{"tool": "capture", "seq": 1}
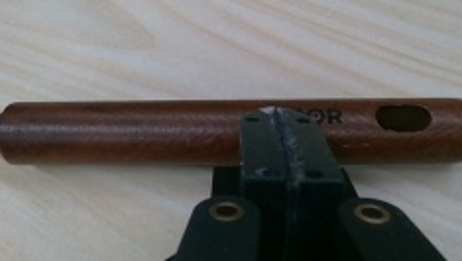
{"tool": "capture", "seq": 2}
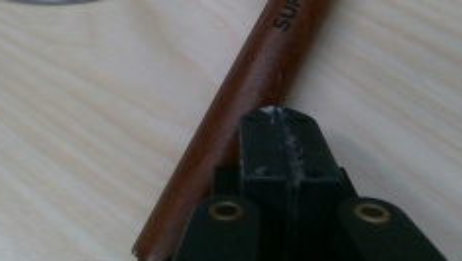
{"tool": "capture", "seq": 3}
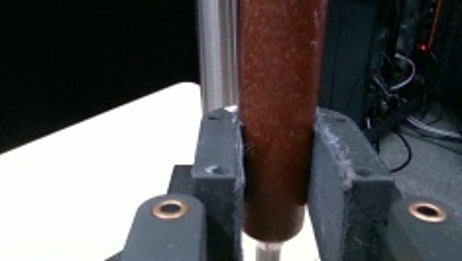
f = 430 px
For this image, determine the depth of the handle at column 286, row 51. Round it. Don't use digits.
eight centimetres
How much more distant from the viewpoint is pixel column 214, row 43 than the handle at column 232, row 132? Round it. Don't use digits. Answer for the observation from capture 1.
five centimetres
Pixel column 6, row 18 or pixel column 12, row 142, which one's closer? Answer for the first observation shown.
pixel column 12, row 142
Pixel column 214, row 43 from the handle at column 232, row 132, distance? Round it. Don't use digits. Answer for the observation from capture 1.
six centimetres
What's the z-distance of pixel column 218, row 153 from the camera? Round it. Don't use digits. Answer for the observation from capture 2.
nine centimetres
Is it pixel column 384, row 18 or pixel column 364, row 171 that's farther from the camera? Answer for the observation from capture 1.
pixel column 384, row 18
